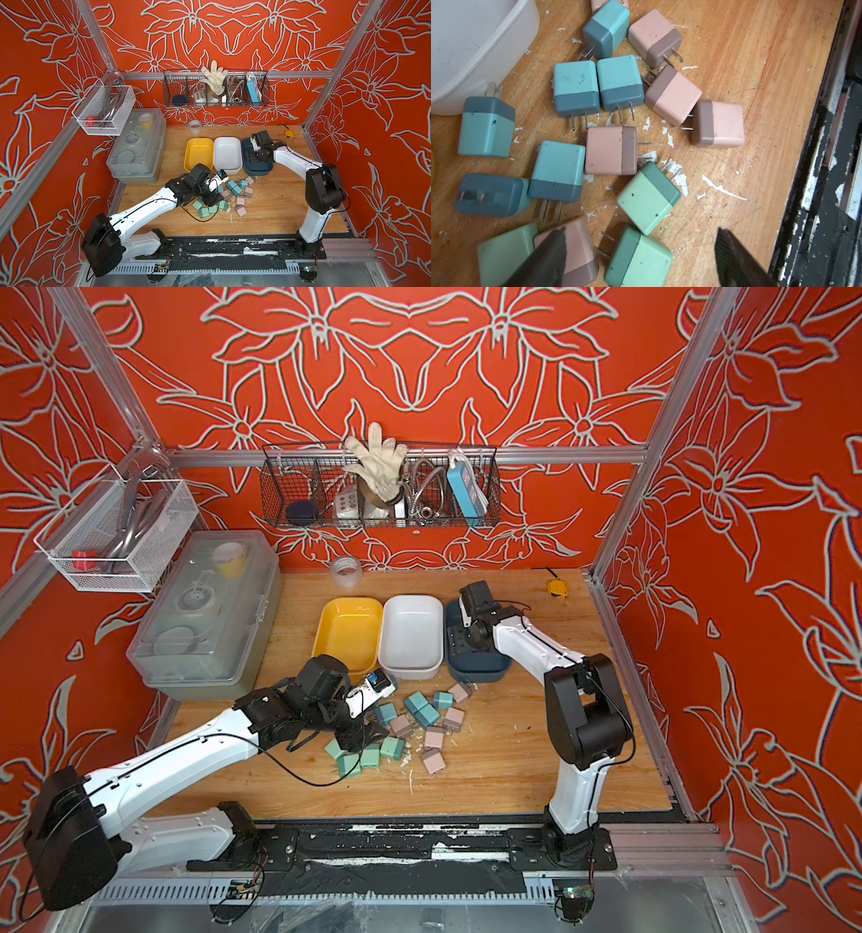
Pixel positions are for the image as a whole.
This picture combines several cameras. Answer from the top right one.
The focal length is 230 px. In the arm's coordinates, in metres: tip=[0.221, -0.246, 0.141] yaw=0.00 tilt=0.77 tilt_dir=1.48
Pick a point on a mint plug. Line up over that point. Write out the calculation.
Mint plug: at (638, 263)
Spot straight below the gripper: (627, 212)
Gap right in the picture ≈ 0.010 m
Gap up in the picture ≈ -0.035 m
Picture right, in the arm's axes = (cos(yaw), sin(yaw)) = (cos(0.00), sin(0.00)) = (1.000, 0.000)
Picture up, in the arm's axes = (-sin(yaw), cos(yaw)) = (0.000, 1.000)
Move = gap right · picture right + gap up · picture up = 0.010 · (1.000, 0.000) + (-0.035) · (0.000, 1.000) = (0.010, -0.035) m
Target = tip + move = (0.221, -0.246) + (0.010, -0.035) = (0.231, -0.281) m
Length of the move = √(0.010² + (-0.035)²) = 0.036 m
Lined up already (within 0.02 m)? 0.036 ≥ 0.02, so no
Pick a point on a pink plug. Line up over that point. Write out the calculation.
Pink plug: at (580, 249)
Spot straight below the gripper: (627, 212)
Gap right in the picture ≈ -0.037 m
Gap up in the picture ≈ -0.025 m
Picture right, in the arm's axes = (cos(yaw), sin(yaw)) = (cos(0.00), sin(0.00)) = (1.000, 0.000)
Picture up, in the arm's axes = (-sin(yaw), cos(yaw)) = (0.000, 1.000)
Move = gap right · picture right + gap up · picture up = -0.037 · (1.000, 0.000) + (-0.025) · (0.000, 1.000) = (-0.037, -0.025) m
Target = tip + move = (0.221, -0.246) + (-0.037, -0.025) = (0.184, -0.271) m
Length of the move = √((-0.037)² + (-0.025)²) = 0.045 m
Lined up already (within 0.02 m)? 0.045 ≥ 0.02, so no
